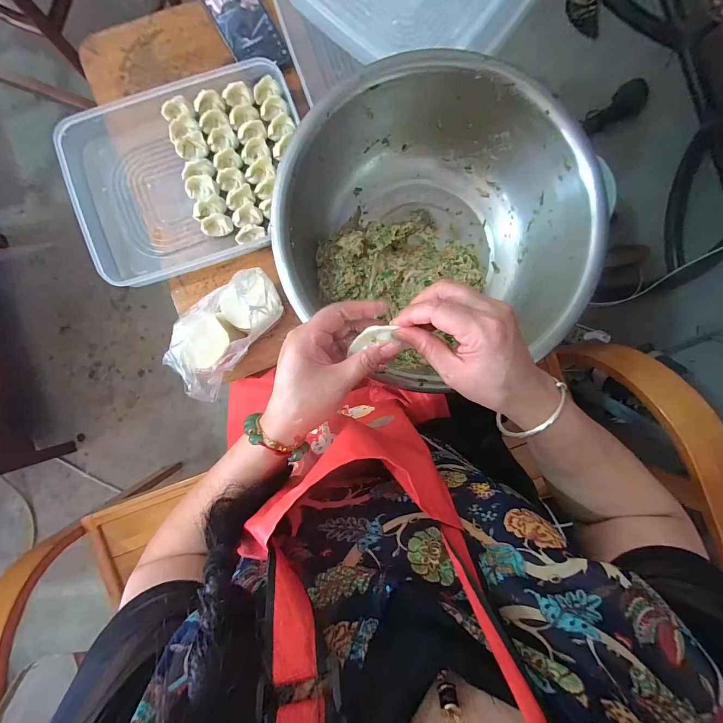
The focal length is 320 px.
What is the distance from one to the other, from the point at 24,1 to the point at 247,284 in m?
0.910

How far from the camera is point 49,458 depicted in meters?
0.969

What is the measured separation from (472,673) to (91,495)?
129.7 centimetres

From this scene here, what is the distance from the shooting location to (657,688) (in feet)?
0.484

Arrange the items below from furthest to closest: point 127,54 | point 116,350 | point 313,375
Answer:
point 116,350
point 127,54
point 313,375

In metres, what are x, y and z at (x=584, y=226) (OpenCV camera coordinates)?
(0.273, -0.166, 0.392)

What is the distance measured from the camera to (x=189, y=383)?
396 mm

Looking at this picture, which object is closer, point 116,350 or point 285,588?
point 285,588

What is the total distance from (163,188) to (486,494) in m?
0.601

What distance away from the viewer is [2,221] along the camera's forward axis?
40.14 inches

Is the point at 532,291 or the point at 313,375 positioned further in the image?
the point at 532,291

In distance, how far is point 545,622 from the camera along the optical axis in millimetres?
177

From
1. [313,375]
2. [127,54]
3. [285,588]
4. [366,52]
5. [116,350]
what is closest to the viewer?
[285,588]

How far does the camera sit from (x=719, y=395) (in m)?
1.052

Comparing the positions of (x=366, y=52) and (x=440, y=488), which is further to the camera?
(x=366, y=52)

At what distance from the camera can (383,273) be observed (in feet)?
1.402

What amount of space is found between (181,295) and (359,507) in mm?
427

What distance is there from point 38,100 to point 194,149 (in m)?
1.196

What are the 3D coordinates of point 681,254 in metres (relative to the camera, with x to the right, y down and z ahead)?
(1.086, -0.363, 1.085)

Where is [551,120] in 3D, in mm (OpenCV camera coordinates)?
(226, -286, 379)

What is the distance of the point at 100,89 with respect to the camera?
495mm

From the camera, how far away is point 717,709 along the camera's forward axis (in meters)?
0.149

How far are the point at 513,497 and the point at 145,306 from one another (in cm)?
112.7
